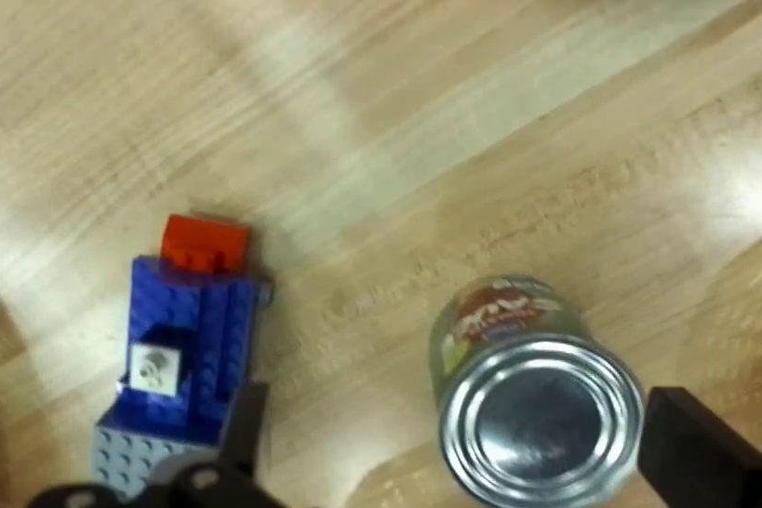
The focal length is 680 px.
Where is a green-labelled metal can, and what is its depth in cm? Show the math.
Location: (537, 392)
Opposite edges: (439, 408), (637, 381)
Span in the image = √((637 - 439)² + (408 - 381)²) = 200 px
Real span ≈ 6.2 cm
Distance from the camera = focal length × real span / span in the image = 680 × 6.2 / 200 = 21.1 cm
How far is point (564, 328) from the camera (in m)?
0.220
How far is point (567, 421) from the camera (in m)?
0.218
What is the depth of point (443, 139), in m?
0.265
